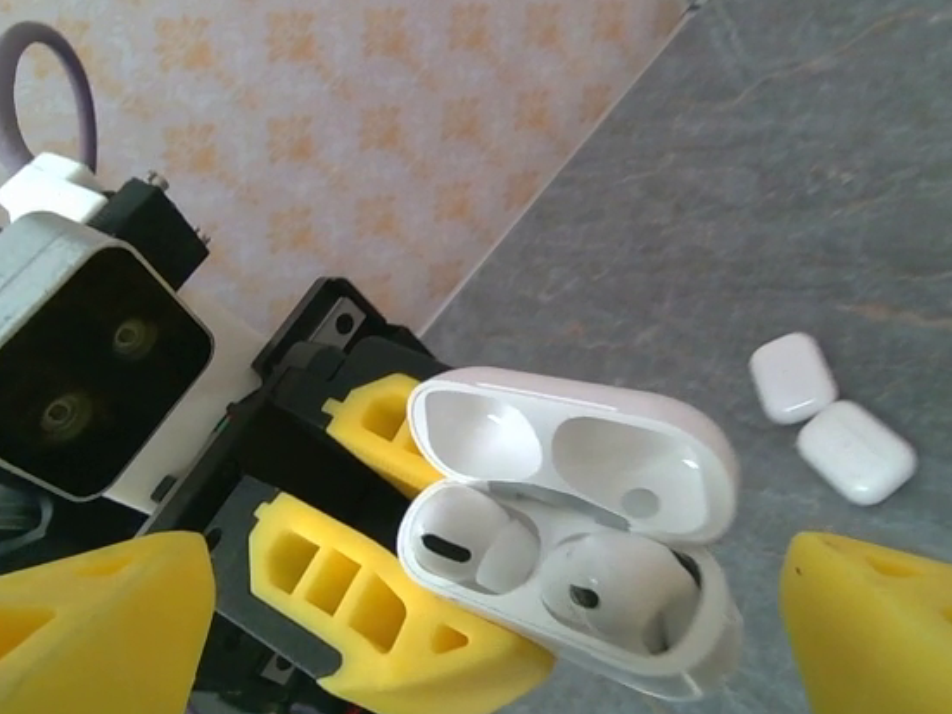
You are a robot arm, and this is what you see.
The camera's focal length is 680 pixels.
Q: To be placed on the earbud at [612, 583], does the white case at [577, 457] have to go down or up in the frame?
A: Down
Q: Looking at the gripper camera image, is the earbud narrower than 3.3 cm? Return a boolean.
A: True
